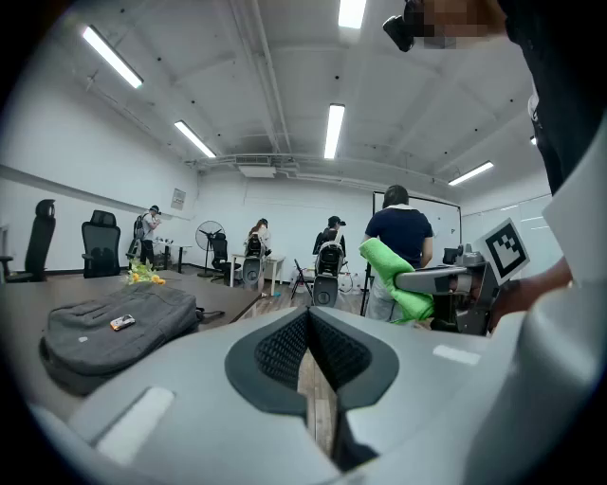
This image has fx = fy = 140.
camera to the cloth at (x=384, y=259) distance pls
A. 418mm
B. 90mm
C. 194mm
C.
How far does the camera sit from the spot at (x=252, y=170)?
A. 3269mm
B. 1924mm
A.
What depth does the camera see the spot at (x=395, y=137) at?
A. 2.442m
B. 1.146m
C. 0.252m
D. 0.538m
A.
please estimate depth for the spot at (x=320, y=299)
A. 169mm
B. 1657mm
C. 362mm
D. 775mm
B.
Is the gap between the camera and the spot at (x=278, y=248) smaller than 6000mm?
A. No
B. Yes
B.
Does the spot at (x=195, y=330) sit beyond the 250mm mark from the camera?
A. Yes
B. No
A.
